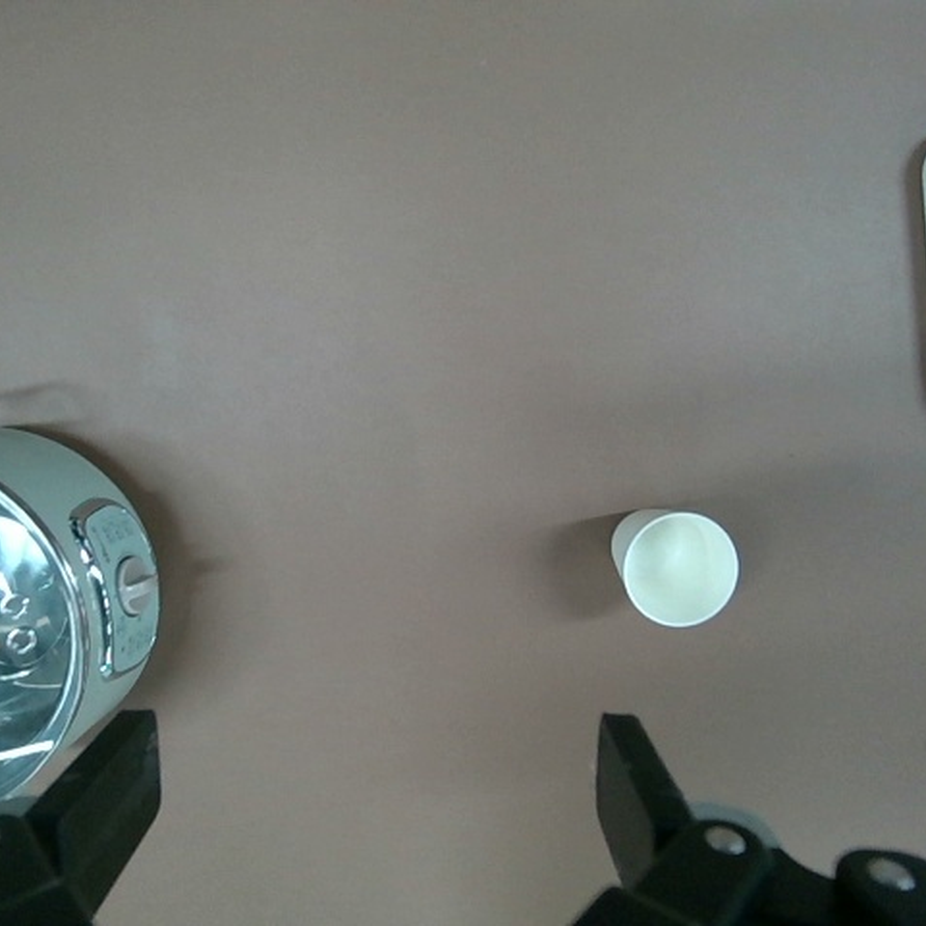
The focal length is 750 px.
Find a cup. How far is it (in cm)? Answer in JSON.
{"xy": [678, 564], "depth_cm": 54.5}
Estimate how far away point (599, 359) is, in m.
0.565
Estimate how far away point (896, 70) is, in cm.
53.7
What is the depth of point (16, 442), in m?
0.523
